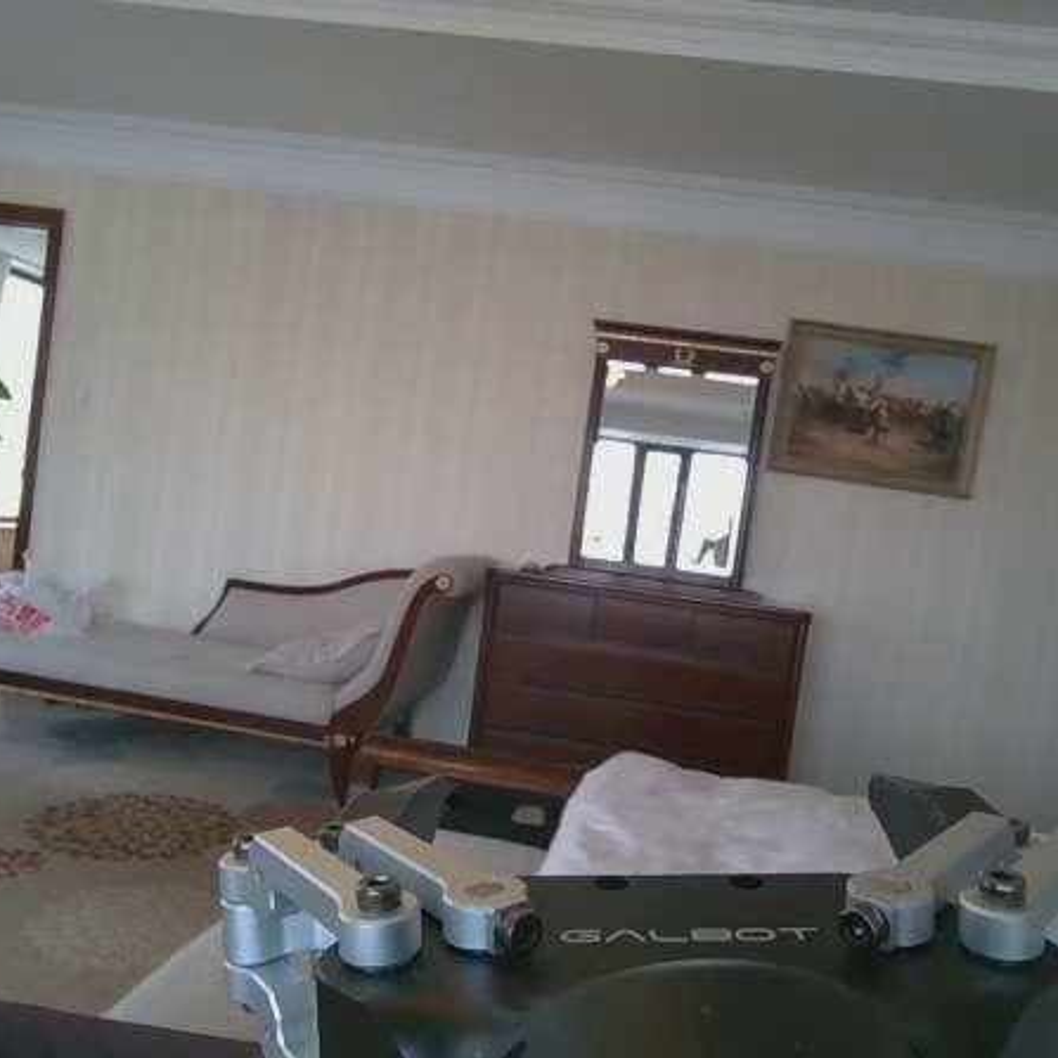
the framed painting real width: 0.79 meters
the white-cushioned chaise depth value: 3.15 meters
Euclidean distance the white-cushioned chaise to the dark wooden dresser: 1.51 meters
